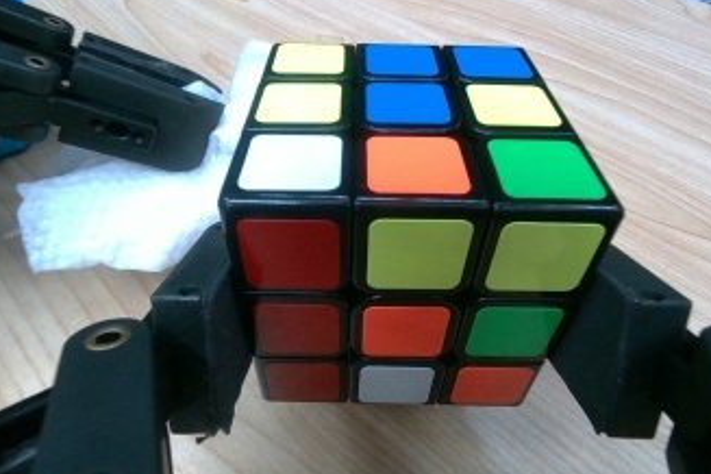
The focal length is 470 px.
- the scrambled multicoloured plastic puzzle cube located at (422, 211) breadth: 5.2 cm
